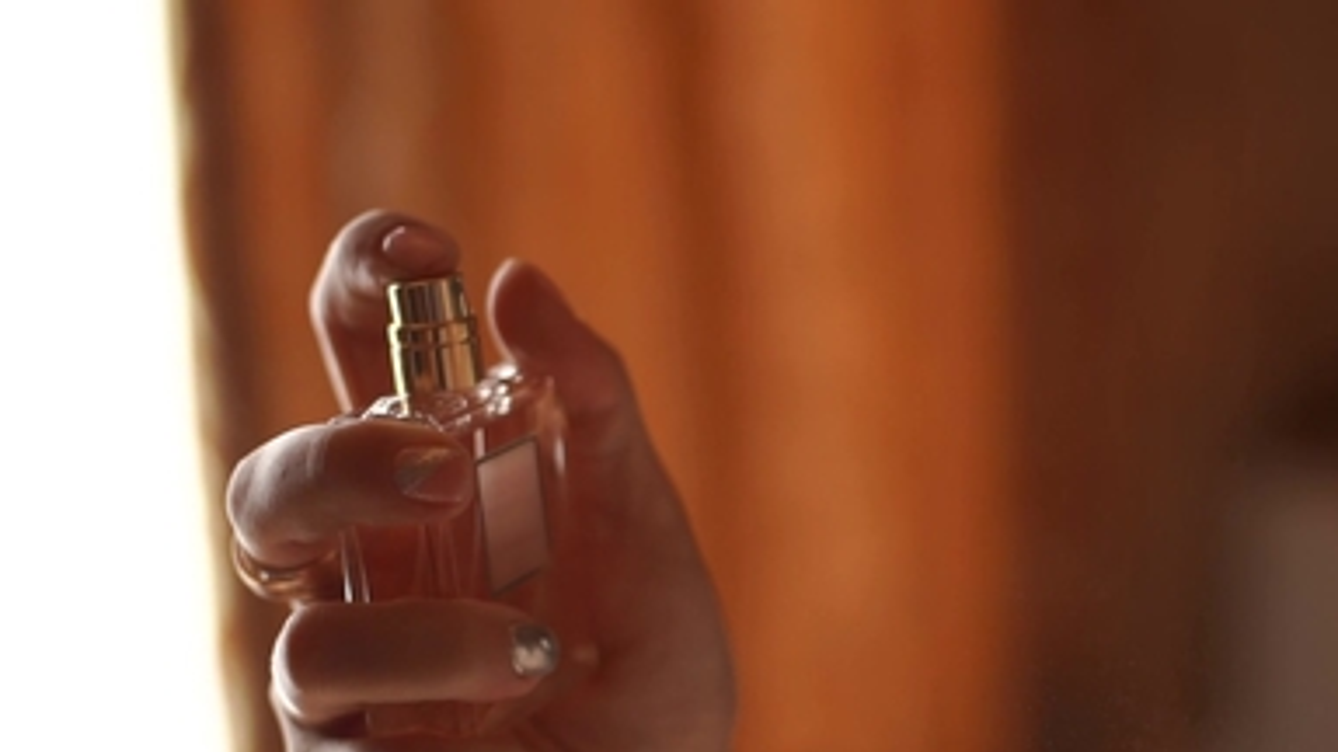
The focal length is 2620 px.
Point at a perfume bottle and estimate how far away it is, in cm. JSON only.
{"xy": [500, 489], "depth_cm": 51.0}
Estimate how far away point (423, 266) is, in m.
0.51
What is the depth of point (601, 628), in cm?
55.6
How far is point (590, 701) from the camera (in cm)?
55.3
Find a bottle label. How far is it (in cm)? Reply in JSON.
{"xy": [513, 513], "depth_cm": 51.7}
